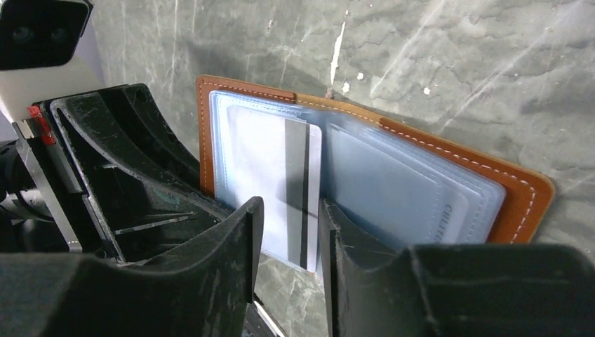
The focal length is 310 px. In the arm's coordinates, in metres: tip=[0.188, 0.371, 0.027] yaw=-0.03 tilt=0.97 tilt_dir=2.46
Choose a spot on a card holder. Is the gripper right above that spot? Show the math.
Card holder: at (527, 185)
Going straight down, the gripper lands at: (295, 203)
Gap right in the picture: about 0.087 m
Gap up in the picture: about 0.035 m
Picture right, in the arm's axes = (cos(yaw), sin(yaw)) = (cos(-0.03), sin(-0.03)) = (1.000, -0.030)
Picture up, in the arm's axes = (-sin(yaw), cos(yaw)) = (0.030, 1.000)
Move = gap right * picture right + gap up * picture up = 0.087 * (1.000, -0.030) + 0.035 * (0.030, 1.000) = (0.088, 0.032) m
Goal = tip + move = (0.188, 0.371) + (0.088, 0.032) = (0.276, 0.403) m
Distance to move = sqrt(0.088^2 + 0.032^2) = 0.094 m
Lined up (within 0.02 m)? 0.094 >= 0.02, so no
